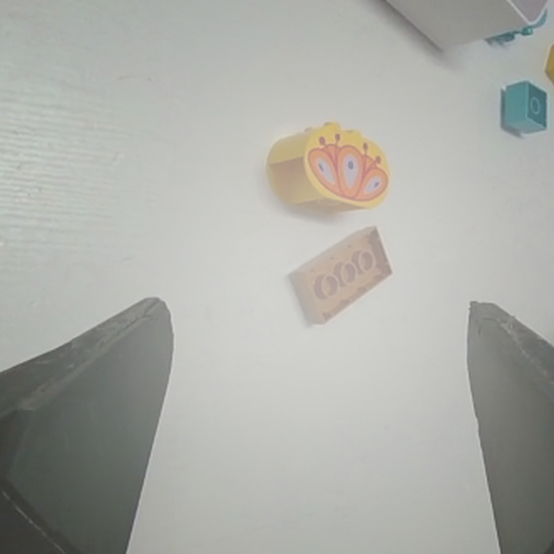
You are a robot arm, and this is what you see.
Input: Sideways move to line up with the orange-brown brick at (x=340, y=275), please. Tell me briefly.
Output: Probably 4 millimeters right.
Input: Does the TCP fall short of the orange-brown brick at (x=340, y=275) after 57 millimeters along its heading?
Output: Yes.
